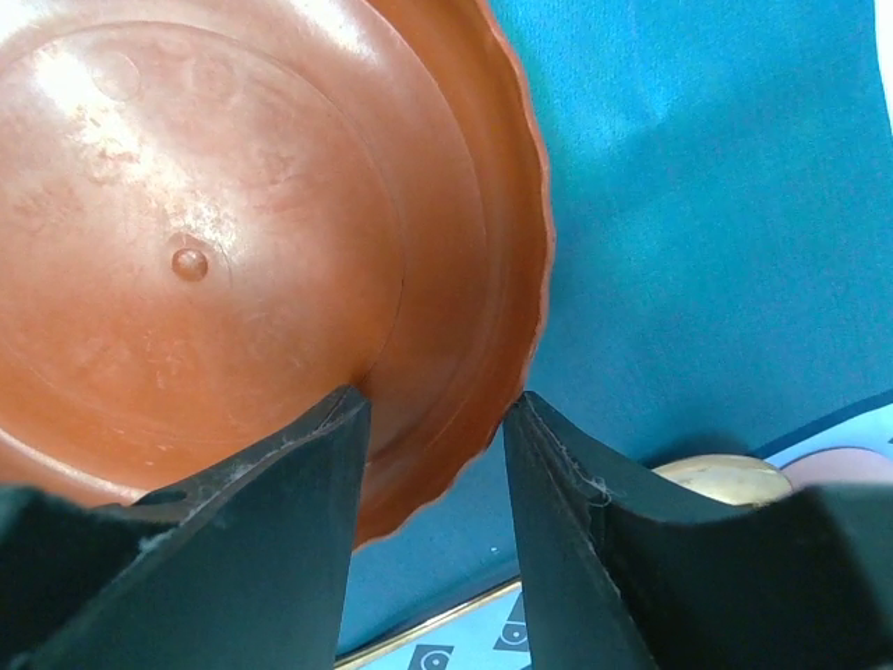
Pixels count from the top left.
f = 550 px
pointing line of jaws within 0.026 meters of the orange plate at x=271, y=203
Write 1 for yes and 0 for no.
0
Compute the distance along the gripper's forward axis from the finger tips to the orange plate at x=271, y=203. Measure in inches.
1.0 inches forward.
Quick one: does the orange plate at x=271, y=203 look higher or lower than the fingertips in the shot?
Higher.
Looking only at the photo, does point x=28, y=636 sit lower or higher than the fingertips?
Lower.
